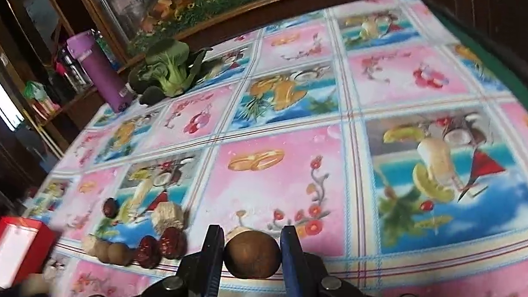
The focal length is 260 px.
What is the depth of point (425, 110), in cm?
19.6
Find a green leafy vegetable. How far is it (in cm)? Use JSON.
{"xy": [169, 68], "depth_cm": 41.8}
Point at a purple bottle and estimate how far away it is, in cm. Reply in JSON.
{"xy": [96, 68], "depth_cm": 49.2}
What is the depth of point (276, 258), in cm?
11.4
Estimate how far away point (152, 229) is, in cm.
22.5
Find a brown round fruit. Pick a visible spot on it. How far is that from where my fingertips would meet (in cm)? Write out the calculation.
Where the fingertips would meet: pixel (254, 237), depth ≈ 12.9 cm
Brown round fruit: pixel (253, 255), depth ≈ 11.2 cm
Forward = object depth - fingertip depth = 11.2 - 12.9 = -1.7 cm
Right of the fingertips ≈ 0.0 cm
Down from the fingertips ≈ 0.4 cm
Total distance = sqrt(forward^2 + right^2 + down^2) = sqrt((-1.7)^2 + 0.0^2 + 0.4^2) = 1.7 cm
